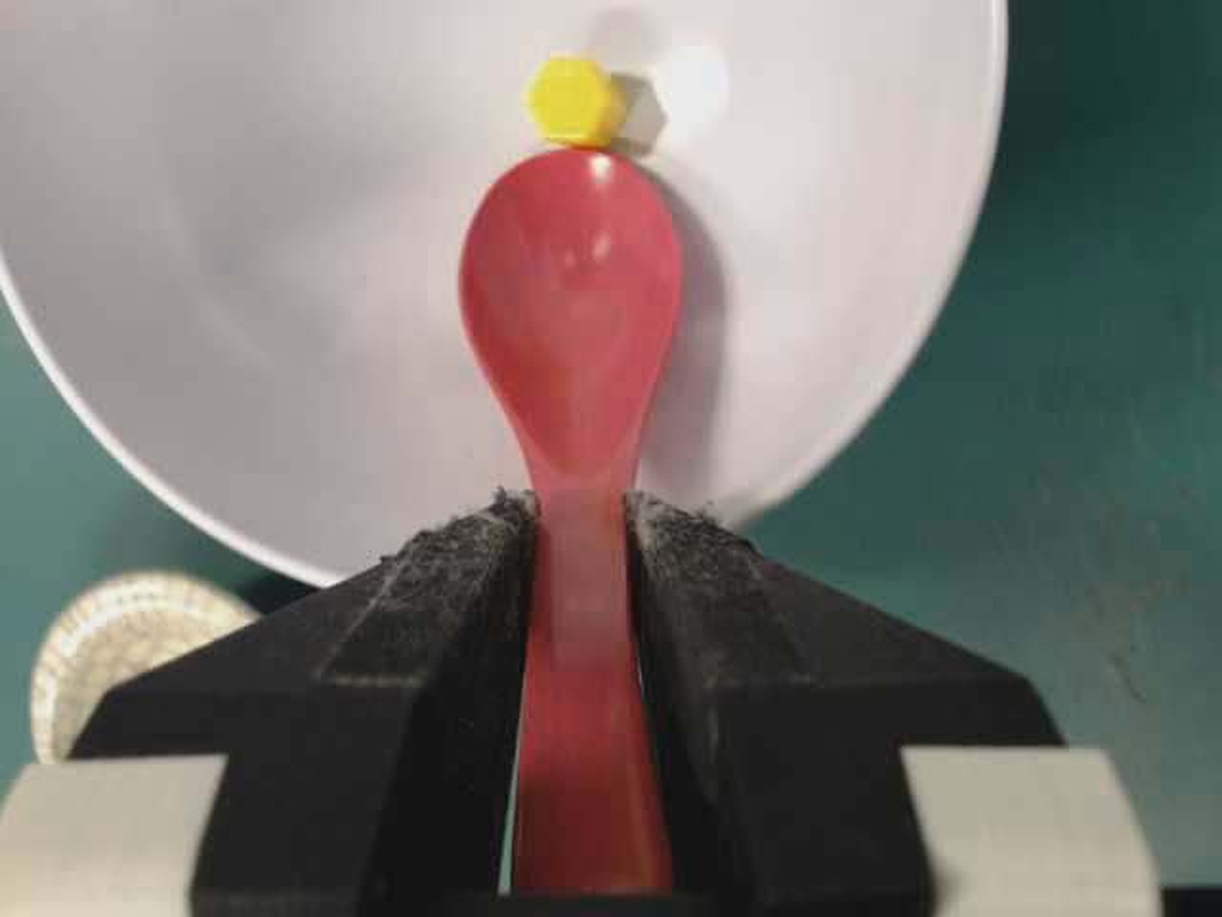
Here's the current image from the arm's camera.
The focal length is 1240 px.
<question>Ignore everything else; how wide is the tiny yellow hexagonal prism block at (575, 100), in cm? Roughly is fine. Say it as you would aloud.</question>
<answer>Two centimetres</answer>
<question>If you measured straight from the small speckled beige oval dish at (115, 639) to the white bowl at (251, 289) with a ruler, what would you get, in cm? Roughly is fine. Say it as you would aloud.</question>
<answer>Eight centimetres</answer>
